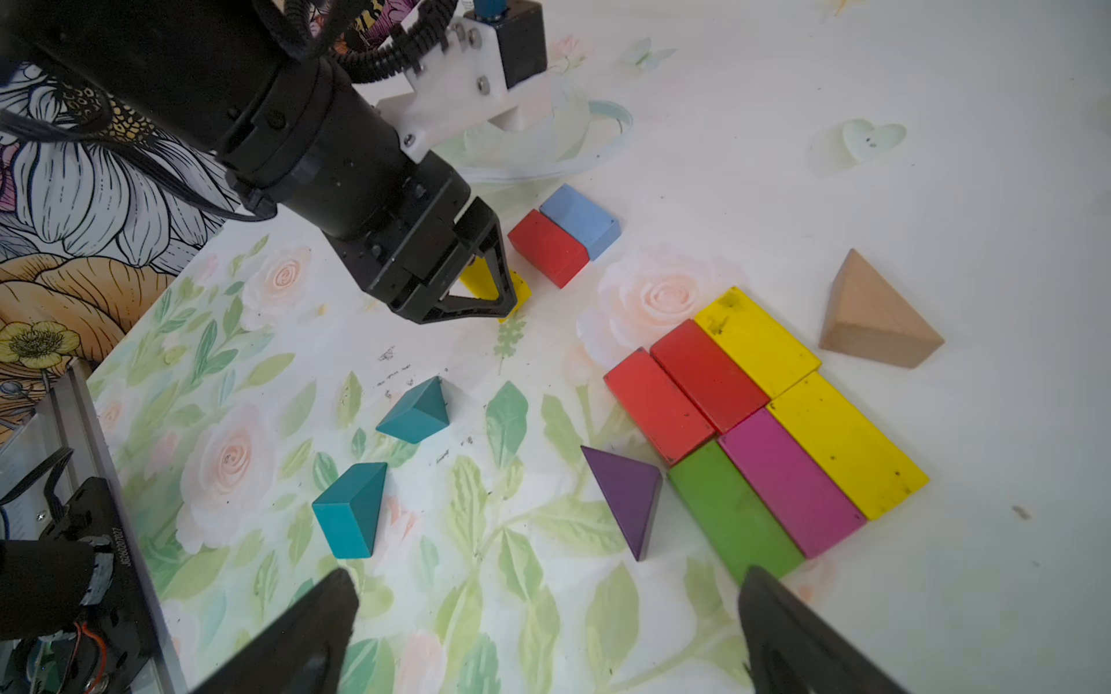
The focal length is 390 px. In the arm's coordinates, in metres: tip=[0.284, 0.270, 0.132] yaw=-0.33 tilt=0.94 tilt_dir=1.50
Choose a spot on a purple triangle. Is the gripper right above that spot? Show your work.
Purple triangle: at (631, 480)
Going straight down, the gripper lands at: (627, 570)
Gap right in the image ≈ 0.009 m
Gap up in the image ≈ 0.037 m
Image right, in the arm's axes = (cos(yaw), sin(yaw)) = (cos(-0.33), sin(-0.33)) = (0.946, -0.324)
Image up, in the arm's axes = (-sin(yaw), cos(yaw)) = (0.324, 0.946)
Move = gap right × image right + gap up × image up = 0.009 × (0.946, -0.324) + 0.037 × (0.324, 0.946) = (0.021, 0.032) m
New position = tip + move = (0.284, 0.270) + (0.021, 0.032) = (0.305, 0.302) m
Length of the move = √(0.021² + 0.032²) = 0.038 m
Lined up (within 0.02 m)? 0.038 ≥ 0.02, so no
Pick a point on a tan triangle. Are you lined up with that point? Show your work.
Tan triangle: at (874, 326)
Going straight down, the gripper lands at: (627, 570)
Gap right in the image ≈ 0.126 m
Gap up in the image ≈ 0.097 m
Image right, in the arm's axes = (cos(yaw), sin(yaw)) = (cos(-0.33), sin(-0.33)) = (0.946, -0.324)
Image up, in the arm's axes = (-sin(yaw), cos(yaw)) = (0.324, 0.946)
Move = gap right × image right + gap up × image up = 0.126 × (0.946, -0.324) + 0.097 × (0.324, 0.946) = (0.151, 0.051) m
New position = tip + move = (0.284, 0.270) + (0.151, 0.051) = (0.435, 0.321) m
Length of the move = √(0.151² + 0.051²) = 0.159 m
Lined up (within 0.02 m)? 0.159 ≥ 0.02, so no
